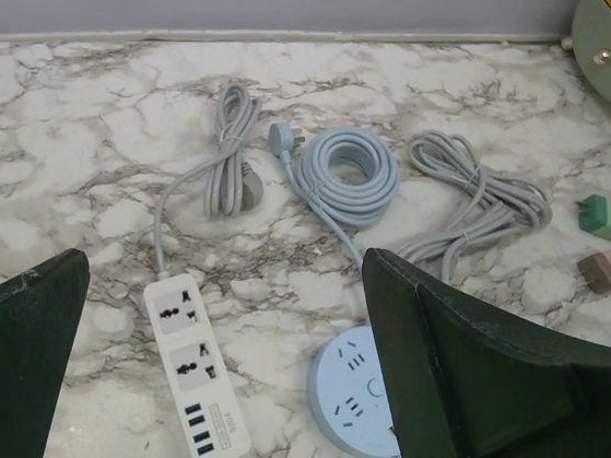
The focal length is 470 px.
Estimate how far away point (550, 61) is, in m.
0.712
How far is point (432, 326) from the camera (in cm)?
9.8
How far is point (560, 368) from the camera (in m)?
0.060
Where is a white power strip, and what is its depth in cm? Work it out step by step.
Pixel: (215, 431)
Opposite edges: (168, 379), (222, 361)
Apparent size = √((222 - 168)² + (379 - 361)²) = 57 px
True size ≈ 4.6 cm
Distance from the camera = focal length · true size / apparent size = 470 · 4.6 / 57 = 37.9 cm
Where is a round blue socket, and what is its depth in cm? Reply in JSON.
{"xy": [350, 408], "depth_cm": 39.9}
